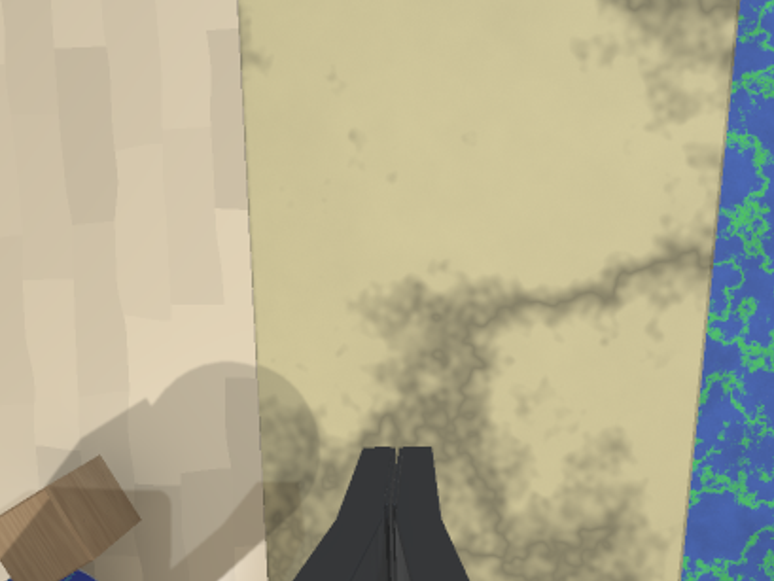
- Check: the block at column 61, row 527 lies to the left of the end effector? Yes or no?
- yes
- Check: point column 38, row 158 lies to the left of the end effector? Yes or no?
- yes
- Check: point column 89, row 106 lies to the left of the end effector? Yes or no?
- yes
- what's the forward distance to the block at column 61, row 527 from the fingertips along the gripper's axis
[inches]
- approx. 3.8 in
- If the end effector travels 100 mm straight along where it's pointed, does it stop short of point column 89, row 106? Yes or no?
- yes
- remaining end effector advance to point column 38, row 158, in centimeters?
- approx. 16.4 cm
